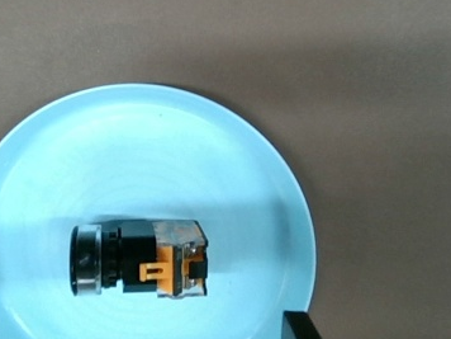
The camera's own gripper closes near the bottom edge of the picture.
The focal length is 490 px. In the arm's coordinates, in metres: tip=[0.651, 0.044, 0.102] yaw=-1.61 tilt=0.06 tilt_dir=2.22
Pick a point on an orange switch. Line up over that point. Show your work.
Orange switch: pixel (139, 259)
Going straight down, the gripper lands at: (153, 263)
Gap right in the image ≈ -0.006 m
Gap up in the image ≈ 0.002 m
Image right, in the arm's axes = (cos(yaw), sin(yaw)) = (cos(-1.61), sin(-1.61)) = (-0.039, -0.999)
Image up, in the arm's axes = (-sin(yaw), cos(yaw)) = (0.999, -0.039)
Move = gap right × image right + gap up × image up = -0.006 × (-0.039, -0.999) + 0.002 × (0.999, -0.039) = (0.002, 0.006) m
Target = tip + move = (0.651, 0.044) + (0.002, 0.006) = (0.653, 0.050) m
Length of the move = √(0.002² + 0.006²) = 0.006 m
Lined up before the move (within 0.02 m)? 0.006 < 0.02, so yes
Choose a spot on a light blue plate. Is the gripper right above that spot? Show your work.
Light blue plate: pixel (38, 186)
Going straight down, the gripper lands at: (153, 263)
Gap right in the image ≈ -0.063 m
Gap up in the image ≈ 0.032 m
Image right, in the arm's axes = (cos(yaw), sin(yaw)) = (cos(-1.61), sin(-1.61)) = (-0.039, -0.999)
Image up, in the arm's axes = (-sin(yaw), cos(yaw)) = (0.999, -0.039)
Move = gap right × image right + gap up × image up = -0.063 × (-0.039, -0.999) + 0.032 × (0.999, -0.039) = (0.034, 0.062) m
Target = tip + move = (0.651, 0.044) + (0.034, 0.062) = (0.685, 0.106) m
Length of the move = √(0.034² + 0.062²) = 0.071 m
Lined up (within 0.02 m)? 0.071 ≥ 0.02, so no
